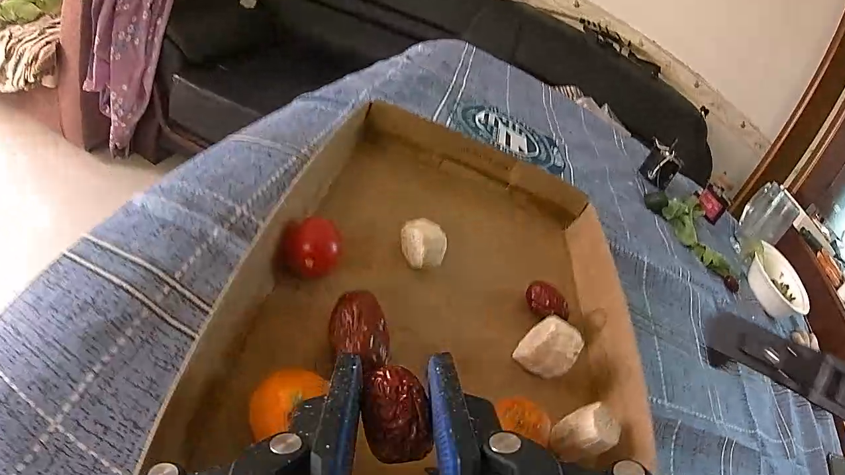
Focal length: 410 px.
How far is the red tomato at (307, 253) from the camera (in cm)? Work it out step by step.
True size ≈ 3.2 cm
Edges: (301, 279), (318, 216)
Apparent size = √((318 - 301)² + (279 - 216)²) = 65 px
Depth = focal length · true size / apparent size = 410 · 3.2 / 65 = 20.2 cm
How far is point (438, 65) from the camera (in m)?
0.529
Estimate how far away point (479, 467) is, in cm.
7.4
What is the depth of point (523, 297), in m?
0.252
